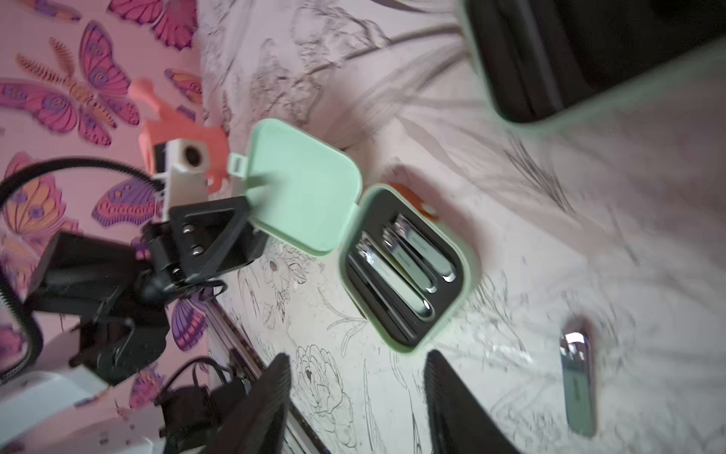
the green lid less than 0.07 metres from the end effector fingertips -> No.
